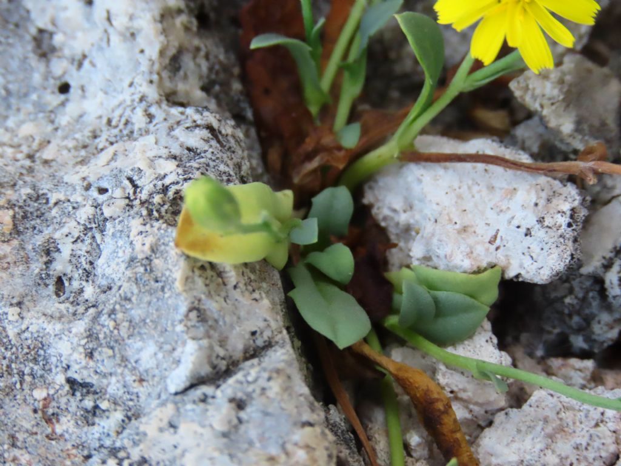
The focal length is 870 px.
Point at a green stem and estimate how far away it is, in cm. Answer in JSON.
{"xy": [404, 134], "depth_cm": 12.0}
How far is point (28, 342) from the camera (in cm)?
10.3
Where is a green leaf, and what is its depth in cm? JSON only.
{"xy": [425, 55], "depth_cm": 11.2}
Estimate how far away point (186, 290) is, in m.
0.10
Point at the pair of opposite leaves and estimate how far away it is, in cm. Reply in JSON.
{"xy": [443, 301], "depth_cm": 11.1}
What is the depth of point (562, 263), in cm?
11.0
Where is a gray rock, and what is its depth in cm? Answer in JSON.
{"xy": [476, 214], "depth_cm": 11.7}
